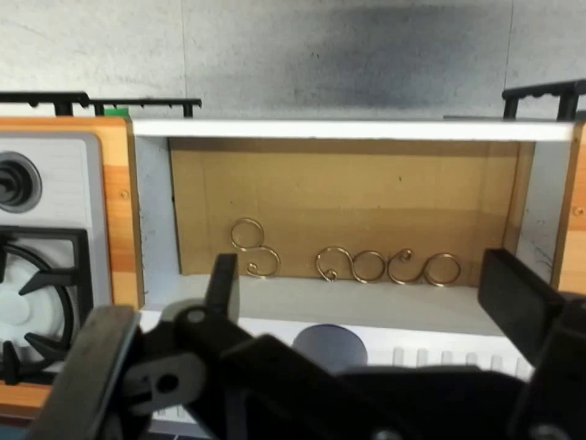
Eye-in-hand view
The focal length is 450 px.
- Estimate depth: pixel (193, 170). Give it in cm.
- 45.6 centimetres
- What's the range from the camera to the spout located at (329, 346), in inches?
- 14.6 inches
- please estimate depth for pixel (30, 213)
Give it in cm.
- 37.5 centimetres
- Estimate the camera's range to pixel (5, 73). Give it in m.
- 0.965 metres
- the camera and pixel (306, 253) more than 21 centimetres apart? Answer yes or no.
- Yes
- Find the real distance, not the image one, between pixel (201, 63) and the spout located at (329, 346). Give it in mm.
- 708 millimetres
